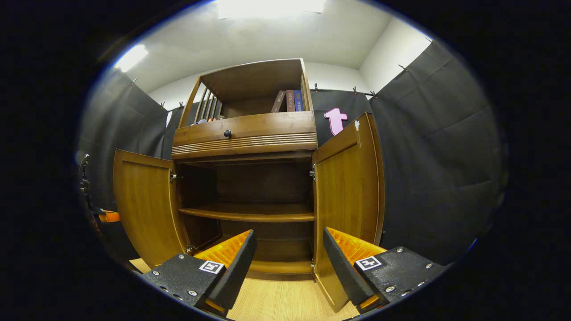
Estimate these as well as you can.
Compute the depth of pixel (x=366, y=182) in camera coordinates. [cm] Answer: 17.0
Camera-to-pixel (x=320, y=151) range? [cm] Answer: 37.9
Camera-wise, pixel (x=384, y=80) or pixel (x=248, y=228), which is closer? Answer: pixel (x=248, y=228)
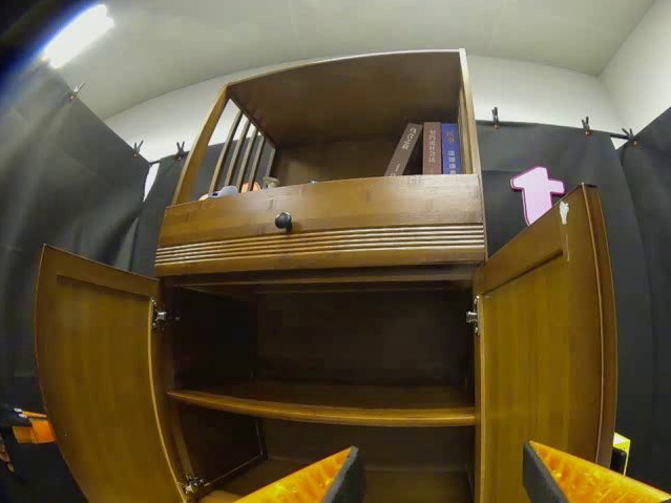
Compute the depth of pixel (x=538, y=390) in camera coordinates. [cm] Answer: 20.3
Camera-to-pixel (x=298, y=150) range? [cm] Answer: 112.7
Camera-wise, pixel (x=565, y=403) or pixel (x=565, y=86), which is closer? Answer: pixel (x=565, y=403)
